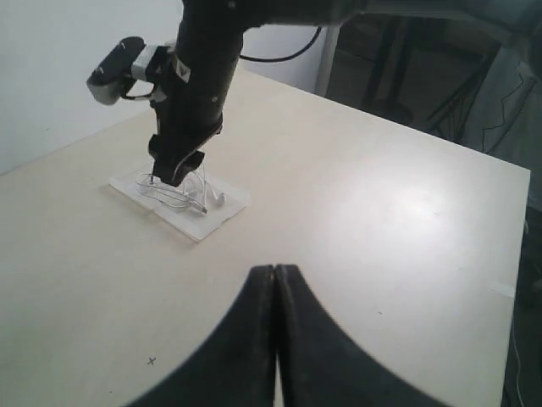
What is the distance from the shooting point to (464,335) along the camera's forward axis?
0.490 metres

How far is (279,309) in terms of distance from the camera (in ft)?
0.312

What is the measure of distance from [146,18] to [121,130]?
7.92 inches

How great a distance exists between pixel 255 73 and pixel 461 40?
2.874 m

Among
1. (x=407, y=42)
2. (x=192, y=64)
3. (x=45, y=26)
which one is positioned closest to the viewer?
(x=192, y=64)

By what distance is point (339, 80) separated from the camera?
3003mm

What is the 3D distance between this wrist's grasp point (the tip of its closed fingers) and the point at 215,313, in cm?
37.6

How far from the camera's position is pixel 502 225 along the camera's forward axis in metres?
0.672

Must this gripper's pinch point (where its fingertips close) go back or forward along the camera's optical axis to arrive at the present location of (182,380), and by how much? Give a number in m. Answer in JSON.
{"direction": "back", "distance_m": 0.054}

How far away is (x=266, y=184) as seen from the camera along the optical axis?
2.245 ft

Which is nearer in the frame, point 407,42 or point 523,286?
point 523,286

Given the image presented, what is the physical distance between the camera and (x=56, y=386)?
1.282 feet

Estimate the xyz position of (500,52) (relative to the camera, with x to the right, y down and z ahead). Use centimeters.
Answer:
(114.4, -65.3, 209.1)

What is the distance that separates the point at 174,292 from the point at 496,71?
210.5cm

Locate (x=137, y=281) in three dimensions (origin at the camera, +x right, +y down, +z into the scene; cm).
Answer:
(-15.6, 11.5, 49.6)

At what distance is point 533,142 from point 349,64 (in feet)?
5.179

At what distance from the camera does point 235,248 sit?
0.558 metres

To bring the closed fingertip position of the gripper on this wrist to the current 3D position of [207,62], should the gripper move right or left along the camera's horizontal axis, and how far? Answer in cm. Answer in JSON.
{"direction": "left", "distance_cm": 5.7}

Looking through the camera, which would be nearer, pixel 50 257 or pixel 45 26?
pixel 50 257

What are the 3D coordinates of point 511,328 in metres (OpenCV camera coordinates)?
(0.292, 0.174, 0.509)

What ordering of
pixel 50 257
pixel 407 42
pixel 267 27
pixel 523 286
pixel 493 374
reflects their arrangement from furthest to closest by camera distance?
pixel 407 42 > pixel 523 286 > pixel 267 27 > pixel 50 257 > pixel 493 374

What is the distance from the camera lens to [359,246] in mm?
590

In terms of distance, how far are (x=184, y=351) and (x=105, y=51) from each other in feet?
1.638

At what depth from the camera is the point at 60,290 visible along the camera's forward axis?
0.476 metres

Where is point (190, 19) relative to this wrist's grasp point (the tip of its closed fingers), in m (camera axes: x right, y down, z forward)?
(-0.068, -0.171, 0.234)

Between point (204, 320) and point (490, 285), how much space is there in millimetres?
381

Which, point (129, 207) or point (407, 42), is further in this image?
point (407, 42)
